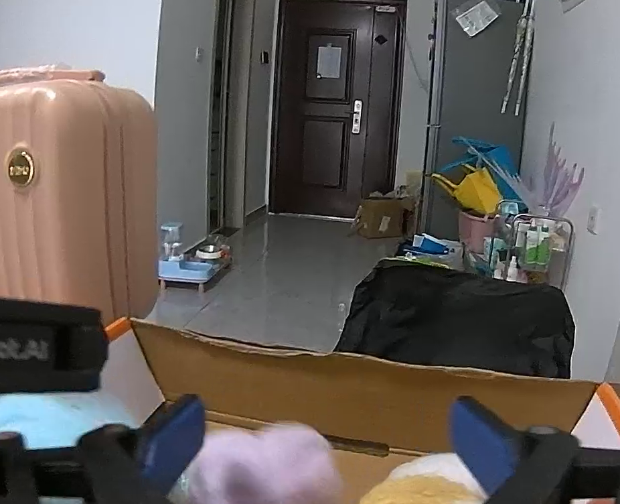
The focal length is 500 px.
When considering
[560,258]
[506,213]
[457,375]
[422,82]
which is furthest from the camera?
[422,82]

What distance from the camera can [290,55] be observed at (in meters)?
4.450

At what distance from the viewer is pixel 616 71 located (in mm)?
1342

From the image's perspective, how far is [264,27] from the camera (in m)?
4.068

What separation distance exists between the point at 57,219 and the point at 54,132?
0.060m

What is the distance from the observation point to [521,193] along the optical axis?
2053 mm

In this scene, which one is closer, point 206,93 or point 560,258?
point 560,258

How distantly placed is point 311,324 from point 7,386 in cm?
246.9

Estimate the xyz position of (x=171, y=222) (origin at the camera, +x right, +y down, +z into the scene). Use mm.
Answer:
(-837, -185, 2931)

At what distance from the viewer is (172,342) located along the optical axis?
33.2 centimetres

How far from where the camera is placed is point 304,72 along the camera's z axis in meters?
4.467

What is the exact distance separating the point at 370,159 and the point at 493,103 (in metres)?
2.002

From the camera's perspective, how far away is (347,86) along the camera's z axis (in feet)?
14.547

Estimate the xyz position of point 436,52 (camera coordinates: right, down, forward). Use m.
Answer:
(0.708, -1.143, 2.620)

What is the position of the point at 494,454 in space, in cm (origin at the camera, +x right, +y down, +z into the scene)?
(4.0, 4.3, 9.6)

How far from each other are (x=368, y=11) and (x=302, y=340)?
10.790 ft

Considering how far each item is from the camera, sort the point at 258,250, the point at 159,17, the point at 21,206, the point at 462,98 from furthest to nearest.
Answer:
the point at 258,250 > the point at 462,98 > the point at 159,17 > the point at 21,206

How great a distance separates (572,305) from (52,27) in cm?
303.2

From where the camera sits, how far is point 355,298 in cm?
109.5

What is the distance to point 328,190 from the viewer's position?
15.452 ft

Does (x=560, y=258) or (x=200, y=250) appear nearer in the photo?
(x=560, y=258)

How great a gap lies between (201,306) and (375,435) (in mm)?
2423
